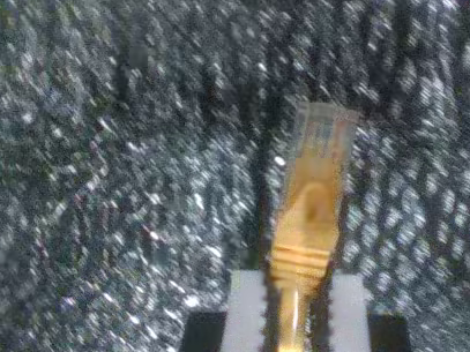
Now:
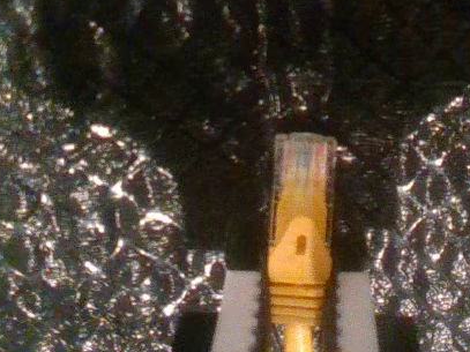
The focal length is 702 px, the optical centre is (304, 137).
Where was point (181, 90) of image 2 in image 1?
[267, 121]
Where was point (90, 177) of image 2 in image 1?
[205, 170]
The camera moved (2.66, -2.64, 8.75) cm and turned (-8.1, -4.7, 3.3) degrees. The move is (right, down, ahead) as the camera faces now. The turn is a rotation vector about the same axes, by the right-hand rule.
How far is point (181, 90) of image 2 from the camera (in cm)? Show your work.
In image 1: (267, 121)
Lens distortion: small
Corrected for the turn = (267, 121) rotated by (8.1, 4.7, -3.3) degrees = (321, 21)
Disparity in x = 321 - 181 = 140 px
Pixels from centre = 321 - 304 = 17 px
Depth = (focal length · move right - pixels from centre · move ahead) / disparity = (702 · 2.66 - 17 · 8.75) / 140 = (1867.32 - 148.75) / 140 = 1718.57 / 140 = 12.3 cm
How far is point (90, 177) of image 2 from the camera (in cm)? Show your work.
In image 1: (205, 170)
Lens distortion: small
Corrected for the turn = (205, 170) rotated by (8.1, 4.7, -3.3) degrees = (262, 75)
Disparity in x = 262 - 90 = 172 px
Pixels from centre = 262 - 304 = -42 px
Depth = (focal length · move right - pixels from centre · move ahead) / disparity = (702 · 2.66 - (-42) · 8.75) / 172 = (1867.32 - (-367.5)) / 172 = 2234.82 / 172 = 13.0 cm
